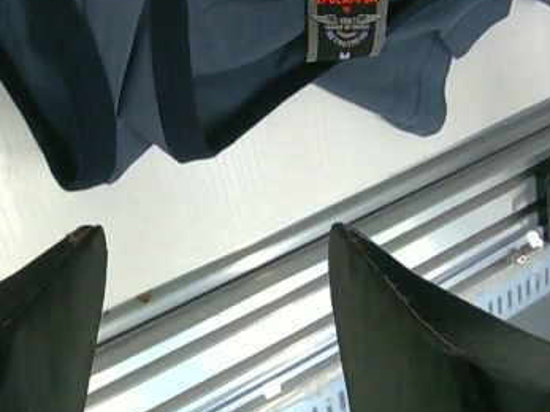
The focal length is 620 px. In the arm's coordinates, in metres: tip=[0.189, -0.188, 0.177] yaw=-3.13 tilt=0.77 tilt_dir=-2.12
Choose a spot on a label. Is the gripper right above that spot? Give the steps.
Label: pixel (346, 18)
Spot straight below the gripper: (89, 144)
Gap right in the image ≈ 0.141 m
Gap up in the image ≈ 0.046 m
Image right, in the arm's axes = (cos(yaw), sin(yaw)) = (cos(-3.13), sin(-3.13)) = (-1.000, -0.012)
Image up, in the arm's axes = (-sin(yaw), cos(yaw)) = (0.012, -1.000)
Move = gap right * image right + gap up * image up = 0.141 * (-1.000, -0.012) + 0.046 * (0.012, -1.000) = (-0.140, -0.048) m
New position = tip + move = (0.189, -0.188) + (-0.140, -0.048) = (0.049, -0.236) m
Length of the move = sqrt((-0.140)^2 + (-0.048)^2) = 0.148 m
Lined up (within 0.02 m)? 0.148 >= 0.02, so no
